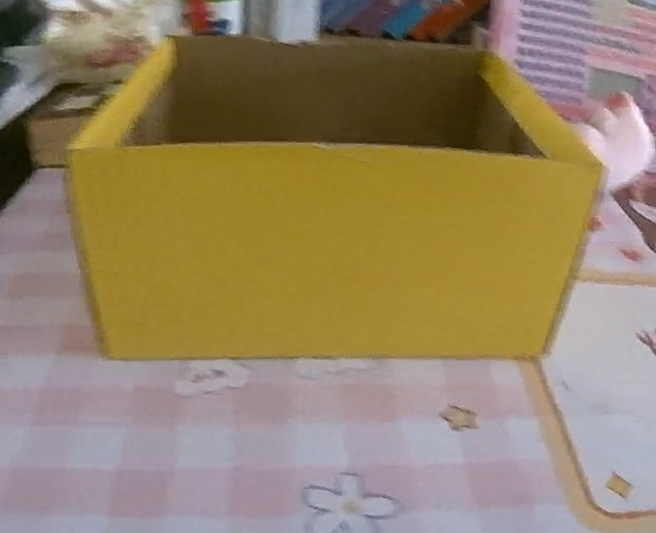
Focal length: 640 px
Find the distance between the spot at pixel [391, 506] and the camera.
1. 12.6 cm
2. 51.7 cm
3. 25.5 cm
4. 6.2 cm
3.
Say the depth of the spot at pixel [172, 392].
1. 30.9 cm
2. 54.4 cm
1.
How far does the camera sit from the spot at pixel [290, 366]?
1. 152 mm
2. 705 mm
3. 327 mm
3.
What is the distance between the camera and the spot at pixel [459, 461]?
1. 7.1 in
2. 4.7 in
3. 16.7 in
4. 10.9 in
4.
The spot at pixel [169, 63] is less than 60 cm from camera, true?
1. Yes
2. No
1.
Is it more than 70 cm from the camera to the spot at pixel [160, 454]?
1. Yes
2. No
2.
